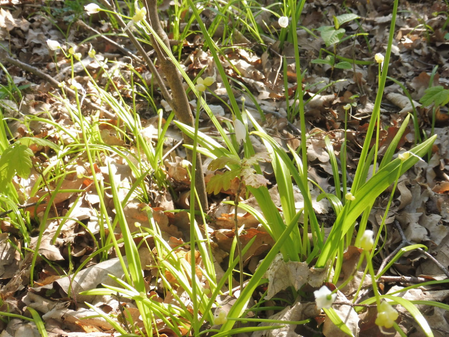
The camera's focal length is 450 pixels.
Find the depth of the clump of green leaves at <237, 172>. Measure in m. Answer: 0.375 metres from the camera.
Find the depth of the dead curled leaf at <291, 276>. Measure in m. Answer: 0.457 metres from the camera.
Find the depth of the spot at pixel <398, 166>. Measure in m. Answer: 0.427 metres from the camera.
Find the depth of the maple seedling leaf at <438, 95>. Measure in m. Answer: 0.664 metres from the camera.
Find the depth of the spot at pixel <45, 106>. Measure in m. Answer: 0.776 metres from the camera.
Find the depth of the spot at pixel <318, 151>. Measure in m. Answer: 0.660 metres from the camera.
